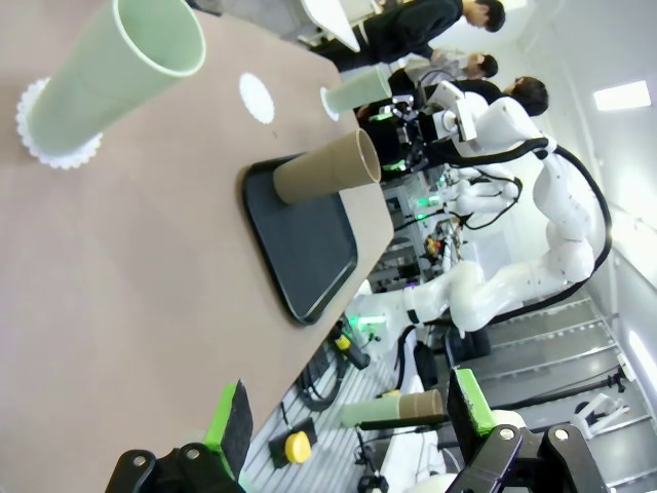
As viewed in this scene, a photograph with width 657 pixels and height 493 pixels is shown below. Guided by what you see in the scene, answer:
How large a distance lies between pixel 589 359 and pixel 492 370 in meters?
1.122

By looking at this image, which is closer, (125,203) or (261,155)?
(125,203)

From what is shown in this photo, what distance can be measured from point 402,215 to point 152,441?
2.553m

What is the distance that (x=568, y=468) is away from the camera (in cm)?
6.8

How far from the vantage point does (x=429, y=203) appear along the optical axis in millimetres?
2721

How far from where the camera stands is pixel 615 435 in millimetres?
2067

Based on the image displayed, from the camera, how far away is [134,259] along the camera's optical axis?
0.330m

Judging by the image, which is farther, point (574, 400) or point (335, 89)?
point (574, 400)

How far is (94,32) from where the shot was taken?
17.0 centimetres

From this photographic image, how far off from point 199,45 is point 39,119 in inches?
5.83

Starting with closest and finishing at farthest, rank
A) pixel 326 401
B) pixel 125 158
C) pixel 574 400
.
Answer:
pixel 125 158 < pixel 326 401 < pixel 574 400

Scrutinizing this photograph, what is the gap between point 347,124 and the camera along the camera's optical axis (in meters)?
1.044

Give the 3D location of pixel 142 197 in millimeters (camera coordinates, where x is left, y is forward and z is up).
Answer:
(194, 353, 57)

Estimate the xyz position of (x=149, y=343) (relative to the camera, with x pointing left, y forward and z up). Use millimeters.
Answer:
(171, 322, -87)

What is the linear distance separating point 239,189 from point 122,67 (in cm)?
32.8

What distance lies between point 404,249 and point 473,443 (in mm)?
2900

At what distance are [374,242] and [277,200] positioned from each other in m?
0.440

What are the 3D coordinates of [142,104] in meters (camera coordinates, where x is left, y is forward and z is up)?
(0.137, 0.236, 0.109)

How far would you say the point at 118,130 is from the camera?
0.336 metres

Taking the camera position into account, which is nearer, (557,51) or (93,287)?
(93,287)

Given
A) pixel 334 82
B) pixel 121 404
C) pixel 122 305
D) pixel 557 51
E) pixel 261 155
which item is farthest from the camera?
pixel 557 51

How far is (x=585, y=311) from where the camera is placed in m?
3.645

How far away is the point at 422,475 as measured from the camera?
1125 mm
